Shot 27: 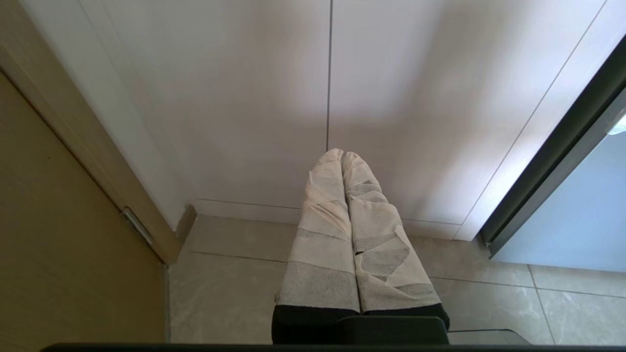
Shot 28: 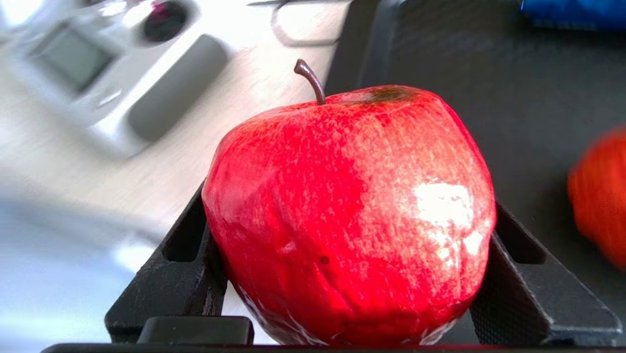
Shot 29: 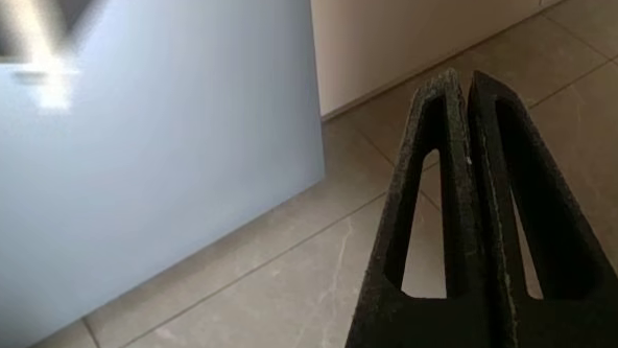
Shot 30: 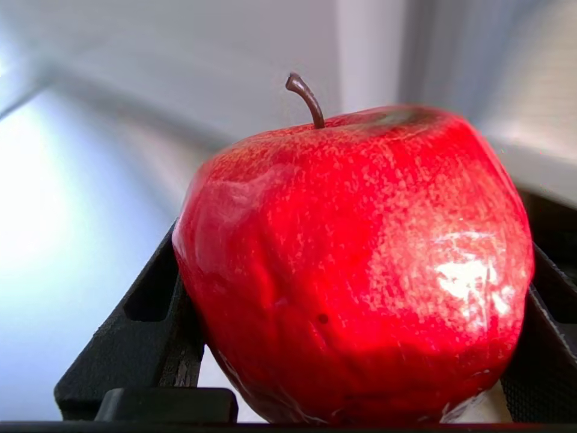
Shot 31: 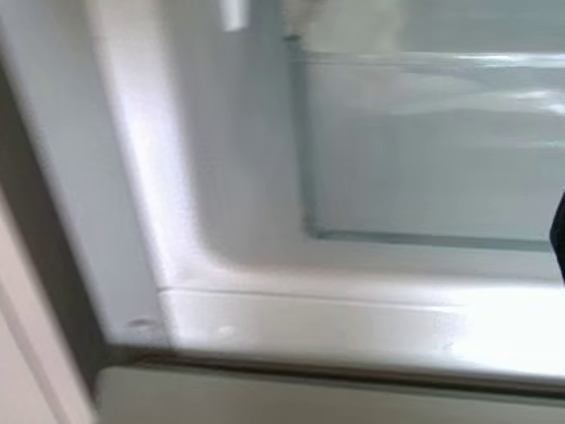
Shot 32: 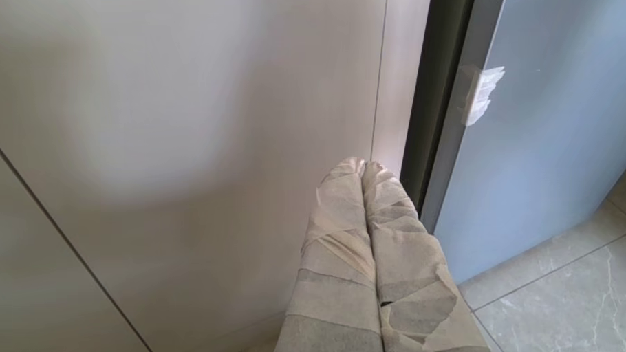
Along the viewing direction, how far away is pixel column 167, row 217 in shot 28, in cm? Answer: Pixel column 167, row 217 in shot 28 sits about 25.0 cm away.
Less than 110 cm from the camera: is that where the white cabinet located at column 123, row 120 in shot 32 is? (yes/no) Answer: yes
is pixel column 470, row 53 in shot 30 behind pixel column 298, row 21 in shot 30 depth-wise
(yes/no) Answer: no
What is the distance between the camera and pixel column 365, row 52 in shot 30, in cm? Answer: Somewhere near 36.7 cm.
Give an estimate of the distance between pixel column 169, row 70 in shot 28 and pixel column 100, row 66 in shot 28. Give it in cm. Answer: The distance is about 6.1 cm.
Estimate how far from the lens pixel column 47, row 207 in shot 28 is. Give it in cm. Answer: 26.9 cm, roughly.
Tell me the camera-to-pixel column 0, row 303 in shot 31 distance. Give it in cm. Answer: The depth is 35.2 cm.
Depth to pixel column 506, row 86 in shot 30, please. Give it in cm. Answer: The depth is 31.7 cm.
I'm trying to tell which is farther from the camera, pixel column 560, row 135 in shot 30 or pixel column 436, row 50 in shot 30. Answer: It would be pixel column 436, row 50 in shot 30.
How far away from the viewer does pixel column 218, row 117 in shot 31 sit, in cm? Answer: Estimated at 23.5 cm.
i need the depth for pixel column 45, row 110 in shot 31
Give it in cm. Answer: Depth: 22.8 cm.
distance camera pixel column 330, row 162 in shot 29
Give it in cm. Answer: It's 131.4 cm away.
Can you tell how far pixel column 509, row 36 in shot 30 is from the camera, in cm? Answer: Roughly 33.6 cm from the viewpoint.
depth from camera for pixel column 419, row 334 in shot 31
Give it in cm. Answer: Depth: 30.8 cm.
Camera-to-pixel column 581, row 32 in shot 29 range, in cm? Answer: The depth is 149.1 cm.
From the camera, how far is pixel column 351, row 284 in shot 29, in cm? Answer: Estimated at 114.7 cm.
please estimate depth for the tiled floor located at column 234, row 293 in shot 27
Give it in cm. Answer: I'd say 101.8 cm.
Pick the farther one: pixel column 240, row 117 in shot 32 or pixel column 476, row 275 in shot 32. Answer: My answer is pixel column 476, row 275 in shot 32.
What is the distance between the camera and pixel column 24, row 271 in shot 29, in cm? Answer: Estimated at 101.9 cm.
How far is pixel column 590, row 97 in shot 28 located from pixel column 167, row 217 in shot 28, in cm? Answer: Approximately 33.1 cm.
